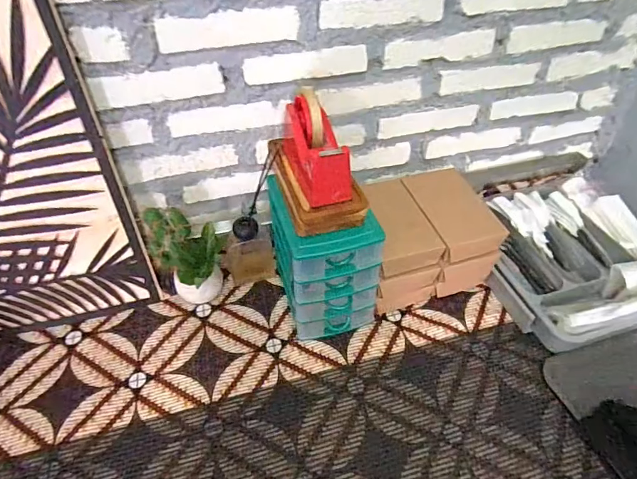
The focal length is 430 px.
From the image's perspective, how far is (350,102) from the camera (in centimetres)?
70.2

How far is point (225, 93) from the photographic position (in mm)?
640

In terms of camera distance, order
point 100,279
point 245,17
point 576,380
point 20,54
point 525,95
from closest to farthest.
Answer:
point 20,54 → point 245,17 → point 576,380 → point 100,279 → point 525,95

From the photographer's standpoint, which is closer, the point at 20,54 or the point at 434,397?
the point at 20,54

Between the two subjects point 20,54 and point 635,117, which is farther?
point 635,117

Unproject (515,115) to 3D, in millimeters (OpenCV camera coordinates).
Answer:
(386, -243, 831)

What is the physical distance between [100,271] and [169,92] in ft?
1.057

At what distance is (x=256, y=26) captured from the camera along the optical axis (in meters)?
0.588

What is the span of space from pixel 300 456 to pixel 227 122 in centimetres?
49.9

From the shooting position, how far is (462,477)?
0.562m

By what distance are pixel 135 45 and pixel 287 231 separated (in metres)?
0.318

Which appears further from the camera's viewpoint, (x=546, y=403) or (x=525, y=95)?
(x=525, y=95)

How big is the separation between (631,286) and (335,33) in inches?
24.59

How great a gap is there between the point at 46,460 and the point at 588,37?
1094 mm

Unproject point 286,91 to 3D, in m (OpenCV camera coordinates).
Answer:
(-0.049, -0.230, 0.665)

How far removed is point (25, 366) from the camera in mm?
704

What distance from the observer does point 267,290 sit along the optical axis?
0.801m

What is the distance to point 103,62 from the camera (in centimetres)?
56.8

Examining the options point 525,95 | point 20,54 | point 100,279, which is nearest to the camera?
point 20,54

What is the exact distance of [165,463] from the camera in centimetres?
59.0

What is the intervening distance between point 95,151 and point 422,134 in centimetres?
55.1

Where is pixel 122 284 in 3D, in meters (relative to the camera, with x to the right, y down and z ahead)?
(-0.339, 0.078, 0.755)

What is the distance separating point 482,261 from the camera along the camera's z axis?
756mm
